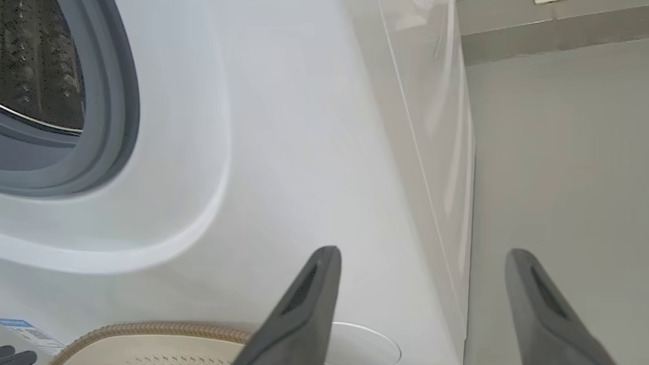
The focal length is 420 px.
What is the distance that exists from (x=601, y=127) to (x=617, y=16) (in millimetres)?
343

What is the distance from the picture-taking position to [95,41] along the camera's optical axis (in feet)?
0.819

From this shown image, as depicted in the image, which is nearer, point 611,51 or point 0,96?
point 0,96

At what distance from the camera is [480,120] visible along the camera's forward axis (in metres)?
0.757

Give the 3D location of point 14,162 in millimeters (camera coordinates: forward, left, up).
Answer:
(383, 247, 16)

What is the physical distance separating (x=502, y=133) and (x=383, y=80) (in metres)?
0.567

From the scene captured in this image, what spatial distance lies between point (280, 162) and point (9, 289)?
409mm

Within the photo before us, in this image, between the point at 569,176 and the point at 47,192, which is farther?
the point at 569,176

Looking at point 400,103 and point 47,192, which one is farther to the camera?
point 47,192

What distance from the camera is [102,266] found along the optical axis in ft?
1.345

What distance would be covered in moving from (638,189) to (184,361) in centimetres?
60.0

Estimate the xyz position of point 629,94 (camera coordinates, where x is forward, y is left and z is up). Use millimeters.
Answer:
(659, -543, 160)

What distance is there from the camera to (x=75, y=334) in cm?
55.1

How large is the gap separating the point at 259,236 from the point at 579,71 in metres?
0.770

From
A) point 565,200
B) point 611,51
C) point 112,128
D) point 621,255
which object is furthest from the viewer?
point 611,51

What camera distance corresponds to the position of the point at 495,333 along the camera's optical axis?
0.433m

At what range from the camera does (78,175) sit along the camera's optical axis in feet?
1.133

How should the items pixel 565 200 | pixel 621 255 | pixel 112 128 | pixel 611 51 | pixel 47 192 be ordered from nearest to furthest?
1. pixel 112 128
2. pixel 47 192
3. pixel 621 255
4. pixel 565 200
5. pixel 611 51

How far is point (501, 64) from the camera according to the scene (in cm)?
88.0

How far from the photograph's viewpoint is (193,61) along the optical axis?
23.9 centimetres

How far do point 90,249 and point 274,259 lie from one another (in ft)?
0.635

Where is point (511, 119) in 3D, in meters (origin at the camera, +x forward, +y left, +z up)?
(0.724, -0.341, 0.118)

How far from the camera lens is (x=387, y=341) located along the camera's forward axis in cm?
37.2
